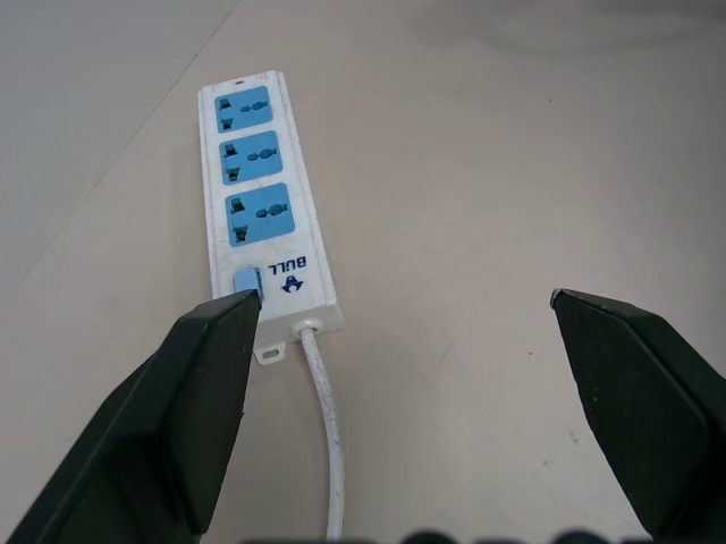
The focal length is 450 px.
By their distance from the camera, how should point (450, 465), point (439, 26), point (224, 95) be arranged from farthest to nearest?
point (439, 26)
point (224, 95)
point (450, 465)

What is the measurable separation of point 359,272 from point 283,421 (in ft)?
0.288

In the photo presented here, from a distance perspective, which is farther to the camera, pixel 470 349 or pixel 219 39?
pixel 219 39

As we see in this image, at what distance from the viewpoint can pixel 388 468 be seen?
0.665 ft

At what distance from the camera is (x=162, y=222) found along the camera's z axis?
0.279m

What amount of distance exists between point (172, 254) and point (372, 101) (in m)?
0.166

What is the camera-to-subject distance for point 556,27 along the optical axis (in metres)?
0.325

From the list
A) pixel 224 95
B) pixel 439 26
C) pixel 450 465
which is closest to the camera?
pixel 450 465

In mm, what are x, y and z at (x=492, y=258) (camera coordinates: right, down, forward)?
(72, -8, 248)

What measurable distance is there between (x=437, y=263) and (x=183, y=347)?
0.193 meters

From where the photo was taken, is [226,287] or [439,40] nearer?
[226,287]

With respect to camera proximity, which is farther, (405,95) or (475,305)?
(405,95)

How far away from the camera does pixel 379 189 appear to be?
27.3 centimetres

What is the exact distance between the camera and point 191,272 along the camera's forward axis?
0.855 ft

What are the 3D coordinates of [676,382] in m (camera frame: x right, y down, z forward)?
(0.045, 0.016, 0.064)

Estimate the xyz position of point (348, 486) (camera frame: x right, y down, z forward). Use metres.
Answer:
(-0.006, 0.096, 0.200)

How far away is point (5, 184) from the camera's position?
1.026 ft

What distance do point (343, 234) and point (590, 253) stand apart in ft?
0.451

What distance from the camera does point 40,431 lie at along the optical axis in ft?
0.745

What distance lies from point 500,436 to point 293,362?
105mm

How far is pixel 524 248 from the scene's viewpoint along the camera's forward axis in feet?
0.814

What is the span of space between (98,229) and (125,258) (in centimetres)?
3.3

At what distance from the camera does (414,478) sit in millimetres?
200
